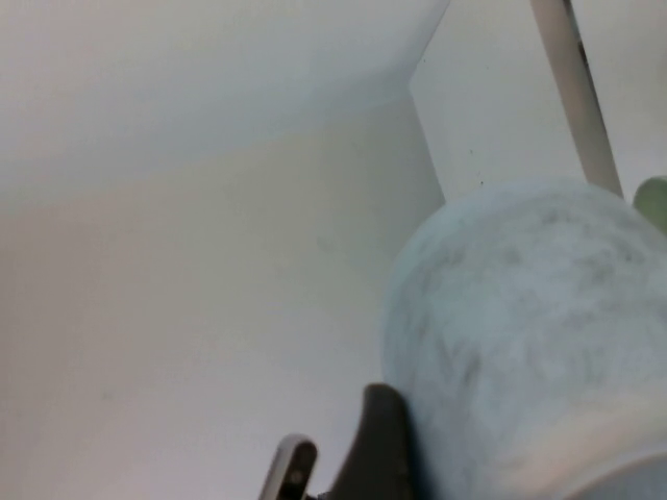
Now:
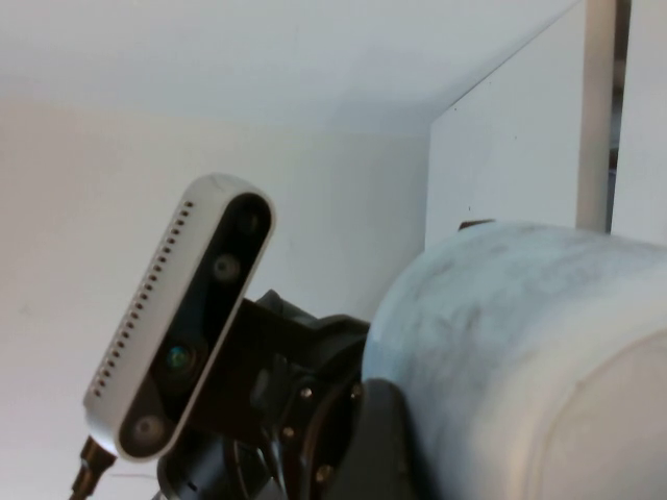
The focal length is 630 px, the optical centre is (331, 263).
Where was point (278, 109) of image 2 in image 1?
[261, 127]
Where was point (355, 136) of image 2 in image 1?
[344, 122]
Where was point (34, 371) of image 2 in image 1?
[138, 449]
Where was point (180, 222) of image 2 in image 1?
moved
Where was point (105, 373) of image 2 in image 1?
moved
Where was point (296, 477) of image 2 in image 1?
moved
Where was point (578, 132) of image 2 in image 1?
[540, 40]
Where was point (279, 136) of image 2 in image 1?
[273, 151]
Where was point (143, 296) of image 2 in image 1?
moved
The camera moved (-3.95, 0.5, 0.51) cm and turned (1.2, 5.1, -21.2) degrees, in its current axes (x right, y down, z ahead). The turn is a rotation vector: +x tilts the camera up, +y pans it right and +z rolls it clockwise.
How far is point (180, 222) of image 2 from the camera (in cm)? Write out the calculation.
In image 1: it moved, so can't triangulate
Depth by eye ≈ 21.2 cm
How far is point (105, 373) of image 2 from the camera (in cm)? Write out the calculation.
In image 1: it moved, so can't triangulate
Depth by eye ≈ 20.4 cm
